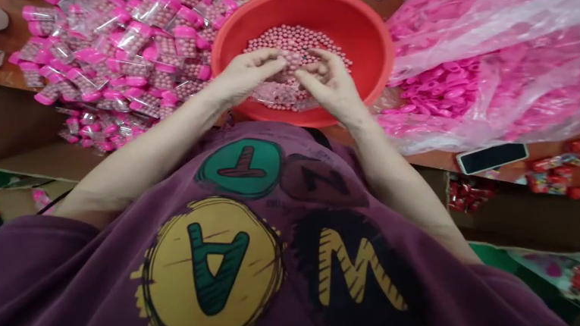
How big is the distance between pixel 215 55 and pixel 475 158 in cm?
250.6

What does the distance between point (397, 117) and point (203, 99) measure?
1.540 ft

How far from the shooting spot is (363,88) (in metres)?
0.47

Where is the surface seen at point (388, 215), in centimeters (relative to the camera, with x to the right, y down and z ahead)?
(8.3, 5.6, 23.9)

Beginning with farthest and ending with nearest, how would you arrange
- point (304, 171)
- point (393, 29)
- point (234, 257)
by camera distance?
point (393, 29)
point (304, 171)
point (234, 257)

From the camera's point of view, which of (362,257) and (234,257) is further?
(362,257)

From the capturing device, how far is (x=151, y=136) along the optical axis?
27.3 cm

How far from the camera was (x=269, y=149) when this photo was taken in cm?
24.6

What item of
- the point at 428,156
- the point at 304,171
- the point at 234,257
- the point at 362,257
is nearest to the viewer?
the point at 234,257

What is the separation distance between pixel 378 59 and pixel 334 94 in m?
0.20

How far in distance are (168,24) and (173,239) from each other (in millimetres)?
445

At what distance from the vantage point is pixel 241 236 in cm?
18.2

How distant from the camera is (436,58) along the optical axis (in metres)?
0.42

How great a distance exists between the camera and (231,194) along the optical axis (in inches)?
7.53

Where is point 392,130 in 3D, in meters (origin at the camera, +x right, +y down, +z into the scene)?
(0.246, -0.107, 0.600)

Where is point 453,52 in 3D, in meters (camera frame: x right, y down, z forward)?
(0.289, -0.256, 0.408)

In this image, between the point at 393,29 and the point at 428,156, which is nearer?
the point at 393,29

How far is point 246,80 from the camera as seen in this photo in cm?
27.5

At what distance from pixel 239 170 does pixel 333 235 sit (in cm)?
9.3

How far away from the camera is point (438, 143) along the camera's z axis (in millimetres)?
592

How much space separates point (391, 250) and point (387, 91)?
1.598 feet

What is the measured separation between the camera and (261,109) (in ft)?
1.56
